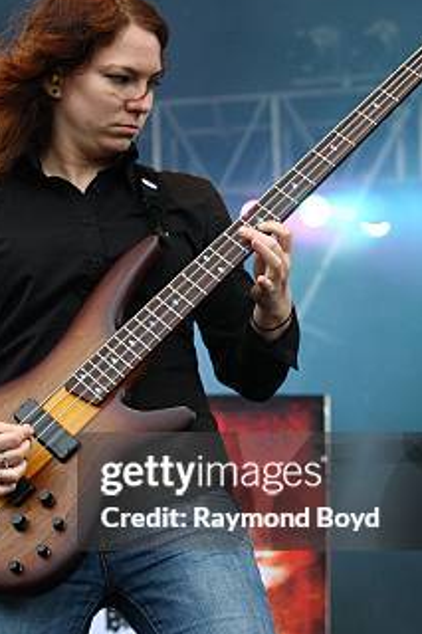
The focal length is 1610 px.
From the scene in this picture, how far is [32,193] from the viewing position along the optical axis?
8.03 ft

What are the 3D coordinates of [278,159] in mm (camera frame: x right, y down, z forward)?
(237, -555, 5667)

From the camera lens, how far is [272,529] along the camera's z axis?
277 centimetres

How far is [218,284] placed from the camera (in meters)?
2.34

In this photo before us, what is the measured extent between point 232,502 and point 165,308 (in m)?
0.29

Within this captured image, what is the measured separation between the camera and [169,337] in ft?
7.72

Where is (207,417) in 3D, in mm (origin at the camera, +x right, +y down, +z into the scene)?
(-6, 144, 2324)

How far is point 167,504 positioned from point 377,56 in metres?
3.55

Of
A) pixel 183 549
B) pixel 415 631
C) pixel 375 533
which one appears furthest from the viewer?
pixel 415 631

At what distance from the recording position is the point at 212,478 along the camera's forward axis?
7.40 ft

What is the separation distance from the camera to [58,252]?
236 cm

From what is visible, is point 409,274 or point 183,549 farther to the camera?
point 409,274

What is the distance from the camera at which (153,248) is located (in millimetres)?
2359

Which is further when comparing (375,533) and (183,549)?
(375,533)

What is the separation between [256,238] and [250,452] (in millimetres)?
780

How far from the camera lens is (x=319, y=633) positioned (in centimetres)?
414

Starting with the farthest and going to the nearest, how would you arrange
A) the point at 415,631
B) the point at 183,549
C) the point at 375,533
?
the point at 415,631
the point at 375,533
the point at 183,549

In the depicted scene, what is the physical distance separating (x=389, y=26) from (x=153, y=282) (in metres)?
3.28

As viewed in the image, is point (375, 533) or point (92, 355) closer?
point (92, 355)

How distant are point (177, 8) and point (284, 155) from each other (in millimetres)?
635

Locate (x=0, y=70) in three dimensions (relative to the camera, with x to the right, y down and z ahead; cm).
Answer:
(-33, -39, 251)

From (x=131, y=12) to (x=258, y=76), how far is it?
3.17m

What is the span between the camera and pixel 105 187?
2.48 m
